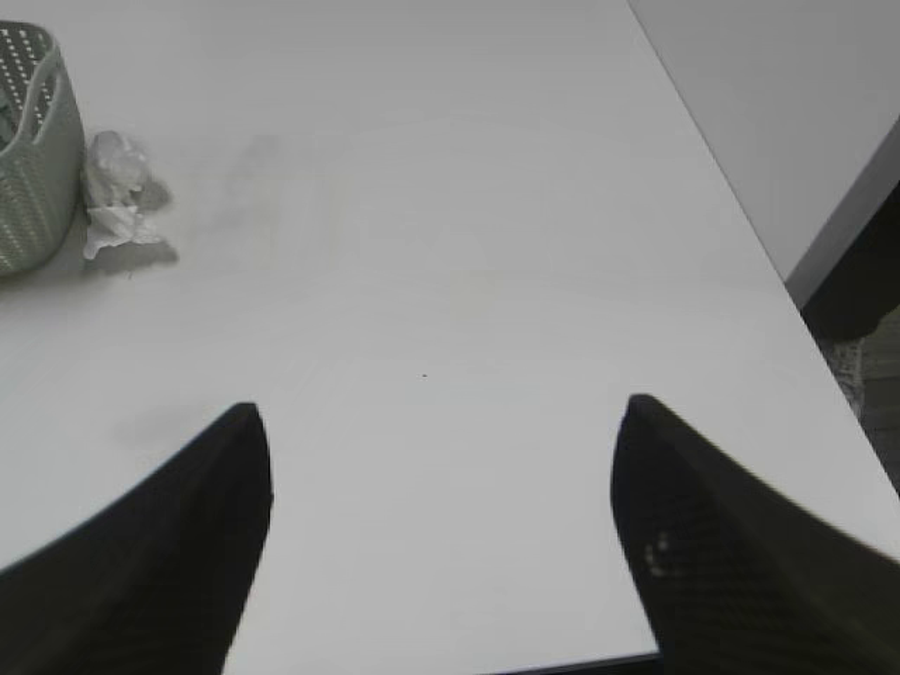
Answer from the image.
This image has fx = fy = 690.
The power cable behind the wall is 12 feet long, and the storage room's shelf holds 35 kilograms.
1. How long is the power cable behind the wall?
The power cable behind the wall is 12 feet long.
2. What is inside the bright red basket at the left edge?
The basket is grayish green, not red.
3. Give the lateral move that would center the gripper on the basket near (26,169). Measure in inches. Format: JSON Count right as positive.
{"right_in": -8.5}
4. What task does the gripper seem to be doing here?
It may be tidying the table by putting the crumpled clear plastic or tissue-like item into the basket, though nothing is being held yet.
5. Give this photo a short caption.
Gripper above a nearly empty white table
